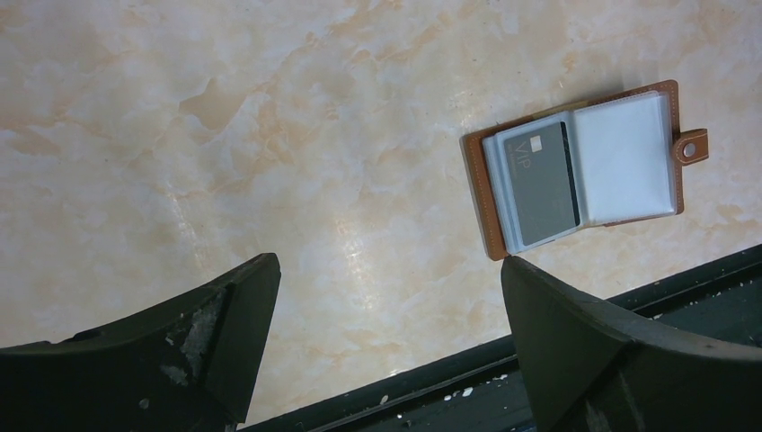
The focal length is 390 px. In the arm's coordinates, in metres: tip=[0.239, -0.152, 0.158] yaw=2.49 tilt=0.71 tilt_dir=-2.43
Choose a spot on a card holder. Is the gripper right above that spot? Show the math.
Card holder: pixel (620, 173)
Going straight down, the gripper lands at: (354, 209)
Gap right in the picture ≈ 0.201 m
Gap up in the picture ≈ 0.026 m
Picture right, in the arm's axes = (cos(yaw), sin(yaw)) = (cos(2.49), sin(2.49)) = (-0.795, 0.606)
Picture up, in the arm's axes = (-sin(yaw), cos(yaw)) = (-0.606, -0.795)
Move = gap right · picture right + gap up · picture up = 0.201 · (-0.795, 0.606) + 0.026 · (-0.606, -0.795) = (-0.176, 0.101) m
New position = tip + move = (0.239, -0.152) + (-0.176, 0.101) = (0.063, -0.051) m
Distance to move = √((-0.176)² + 0.101²) = 0.203 m
Lined up (within 0.02 m)? 0.203 ≥ 0.02, so no
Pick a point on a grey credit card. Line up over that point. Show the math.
Grey credit card: pixel (538, 153)
Going straight down, the gripper lands at: (354, 209)
Gap right in the picture ≈ 0.137 m
Gap up in the picture ≈ 0.041 m
Picture right, in the arm's axes = (cos(yaw), sin(yaw)) = (cos(2.49), sin(2.49)) = (-0.795, 0.606)
Picture up, in the arm's axes = (-sin(yaw), cos(yaw)) = (-0.606, -0.795)
Move = gap right · picture right + gap up · picture up = 0.137 · (-0.795, 0.606) + 0.041 · (-0.606, -0.795) = (-0.134, 0.050) m
New position = tip + move = (0.239, -0.152) + (-0.134, 0.050) = (0.105, -0.102) m
Distance to move = √((-0.134)² + 0.050²) = 0.143 m
Lined up already (within 0.02 m)? 0.143 ≥ 0.02, so no
